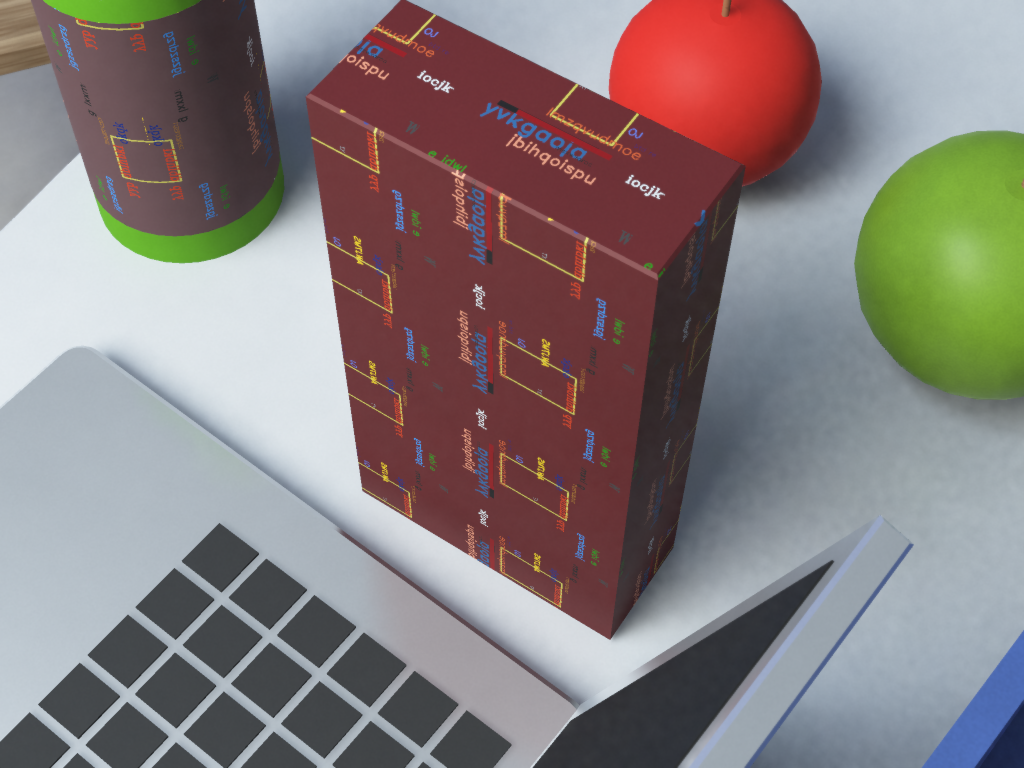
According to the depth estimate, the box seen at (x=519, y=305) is 15 inches from the camera.
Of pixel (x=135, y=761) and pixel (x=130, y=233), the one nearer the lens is pixel (x=135, y=761).
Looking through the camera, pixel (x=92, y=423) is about 20 inches away.
